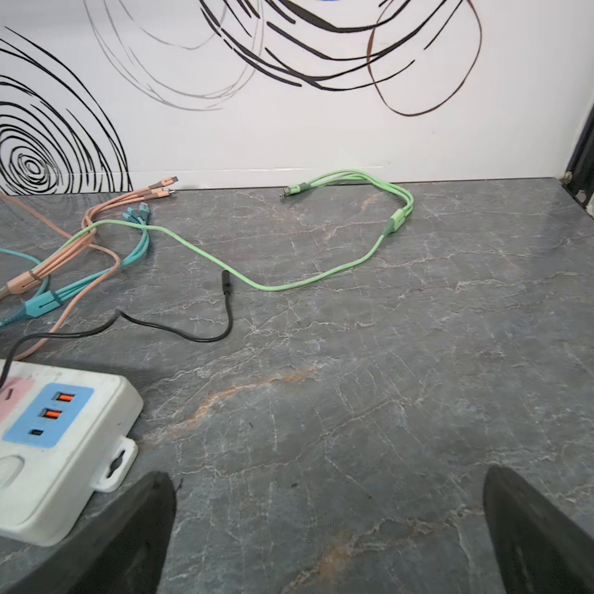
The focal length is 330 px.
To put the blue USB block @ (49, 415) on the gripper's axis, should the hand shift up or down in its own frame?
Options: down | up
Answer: down
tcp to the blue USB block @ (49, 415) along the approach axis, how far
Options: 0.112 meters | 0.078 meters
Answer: 0.078 meters
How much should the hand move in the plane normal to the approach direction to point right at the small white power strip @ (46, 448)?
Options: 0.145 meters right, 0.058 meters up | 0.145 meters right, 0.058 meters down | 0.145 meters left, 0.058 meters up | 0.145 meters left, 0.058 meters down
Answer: 0.145 meters left, 0.058 meters down
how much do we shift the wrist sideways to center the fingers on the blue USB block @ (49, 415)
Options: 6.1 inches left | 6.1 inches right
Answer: 6.1 inches left
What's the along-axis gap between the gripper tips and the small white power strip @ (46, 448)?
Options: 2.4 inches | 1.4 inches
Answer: 2.4 inches
